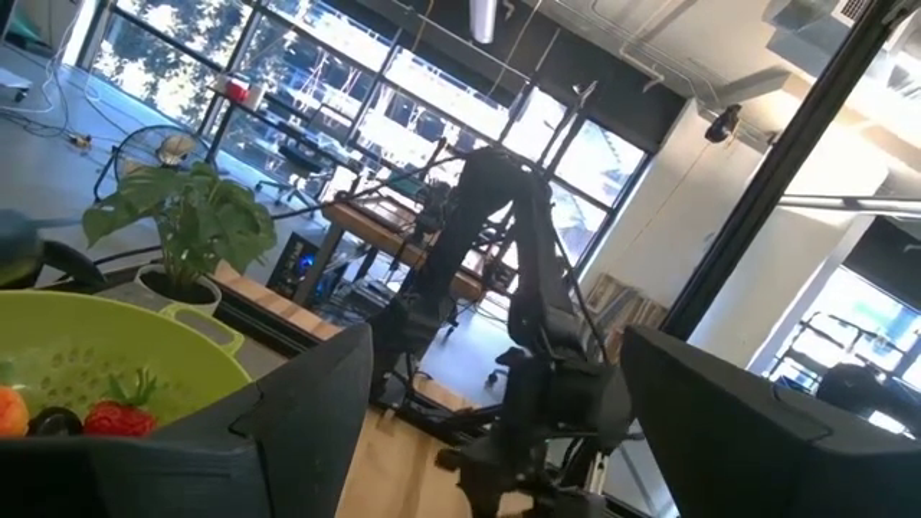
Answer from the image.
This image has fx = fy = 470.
side shift to align with the colander at (100, 359) (centimetres; positive means left):
25.8
the colander at (100, 359) approach depth from the fingertips (centimetres):
17.5
hand-cam up/down offset from the tool axis to the colander at (100, 359) (centimetres; use signs: + is up):
-11.3
